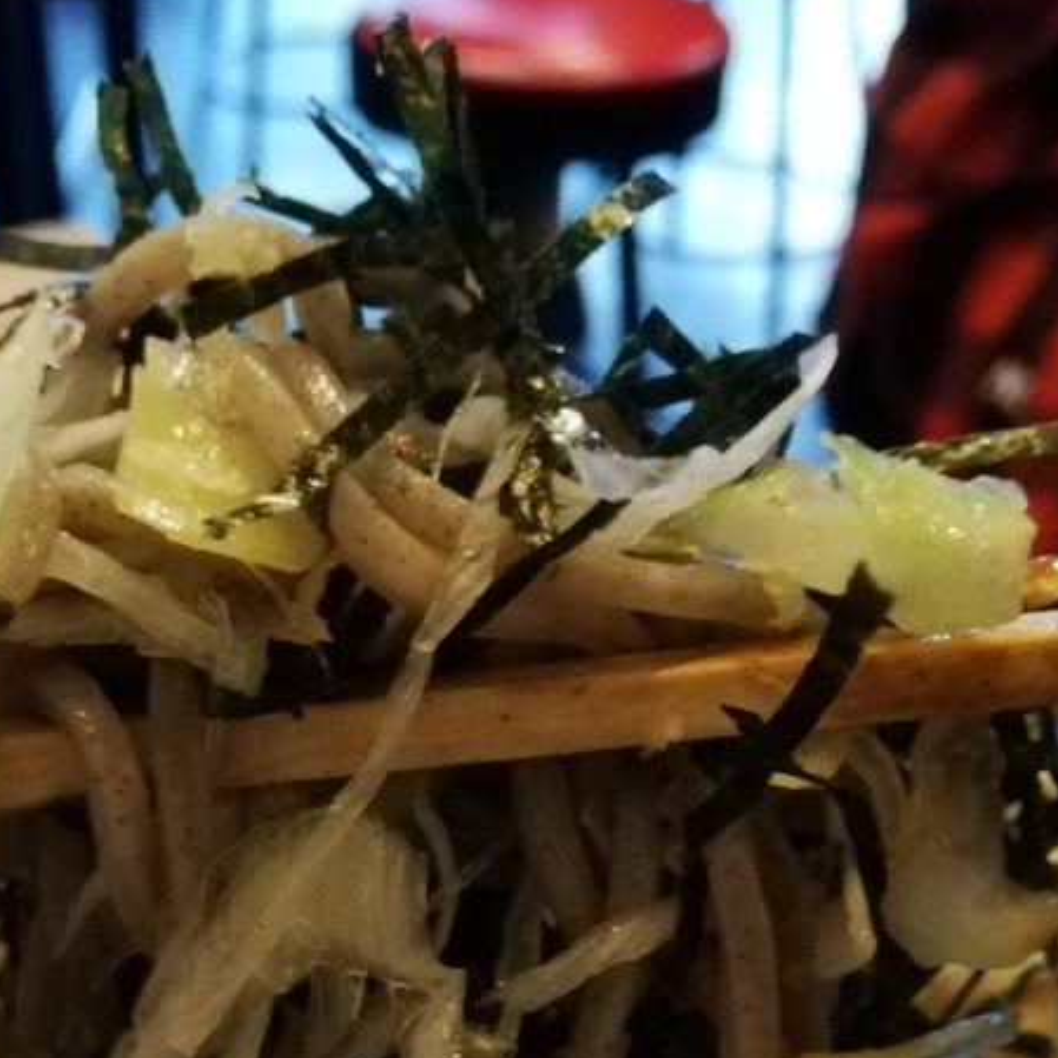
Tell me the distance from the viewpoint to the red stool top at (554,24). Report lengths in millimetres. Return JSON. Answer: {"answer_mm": 2592}
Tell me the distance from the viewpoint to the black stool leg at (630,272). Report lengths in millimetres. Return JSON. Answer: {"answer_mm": 2973}
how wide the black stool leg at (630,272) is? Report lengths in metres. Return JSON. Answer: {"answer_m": 0.027}
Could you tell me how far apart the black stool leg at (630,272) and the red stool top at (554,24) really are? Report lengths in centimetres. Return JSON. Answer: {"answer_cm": 42.5}
